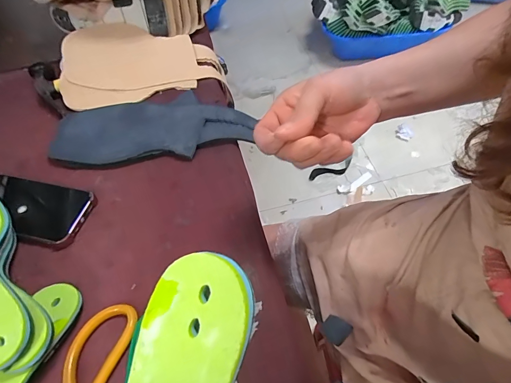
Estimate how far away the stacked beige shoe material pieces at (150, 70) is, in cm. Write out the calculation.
Edges: (55, 83), (220, 61)
Actual size ≈ 27.0 cm
Size in pixels = √((220 - 55)² + (83 - 61)²) = 166 px
Focal length ≈ 330 px
Depth = focal length × actual size / size in pixels = 330 × 27.0 / 166 = 53.7 cm
